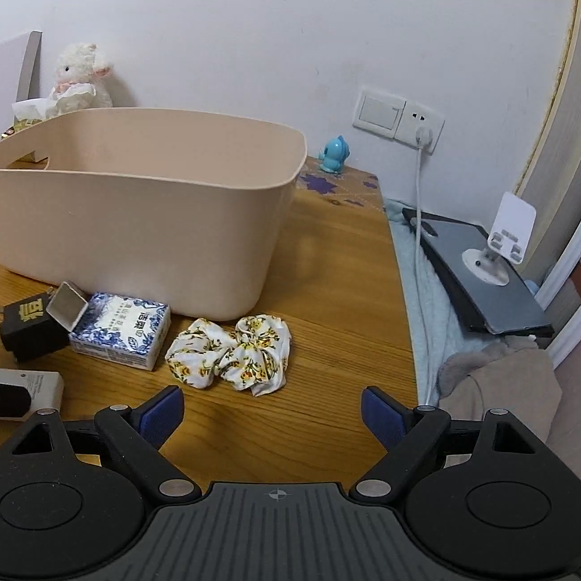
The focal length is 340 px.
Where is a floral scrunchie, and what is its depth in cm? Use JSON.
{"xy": [235, 353], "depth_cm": 21.6}
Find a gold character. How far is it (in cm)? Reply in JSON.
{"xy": [31, 310], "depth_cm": 19.5}
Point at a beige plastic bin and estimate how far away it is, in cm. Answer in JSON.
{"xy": [136, 210], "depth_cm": 18.0}
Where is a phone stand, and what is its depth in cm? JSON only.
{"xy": [498, 250], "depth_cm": 42.2}
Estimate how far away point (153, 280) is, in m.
0.224
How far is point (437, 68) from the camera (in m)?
0.452
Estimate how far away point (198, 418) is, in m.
0.202
